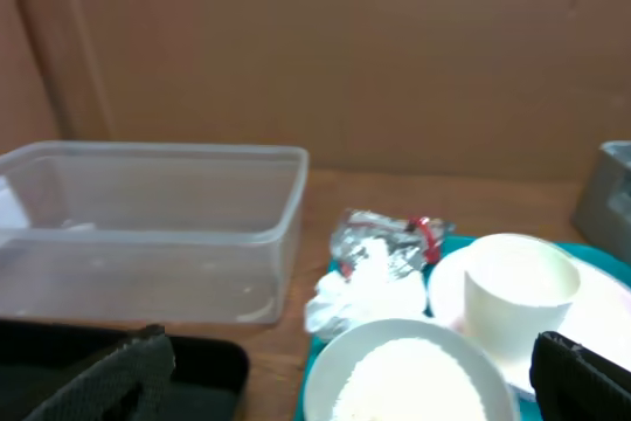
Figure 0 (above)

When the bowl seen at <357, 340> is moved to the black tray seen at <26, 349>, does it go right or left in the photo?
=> left
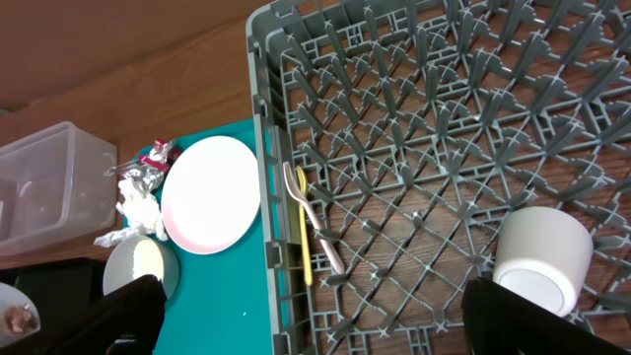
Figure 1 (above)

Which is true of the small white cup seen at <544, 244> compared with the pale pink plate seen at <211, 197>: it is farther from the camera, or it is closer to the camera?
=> closer
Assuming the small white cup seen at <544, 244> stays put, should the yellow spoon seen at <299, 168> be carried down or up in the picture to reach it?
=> down
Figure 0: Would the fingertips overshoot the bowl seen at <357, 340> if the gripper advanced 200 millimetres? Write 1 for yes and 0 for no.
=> 1
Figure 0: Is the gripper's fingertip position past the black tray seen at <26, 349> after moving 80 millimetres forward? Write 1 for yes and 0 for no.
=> 0
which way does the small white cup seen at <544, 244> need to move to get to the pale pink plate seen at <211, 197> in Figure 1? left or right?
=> left
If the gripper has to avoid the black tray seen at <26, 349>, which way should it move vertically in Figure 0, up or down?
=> up
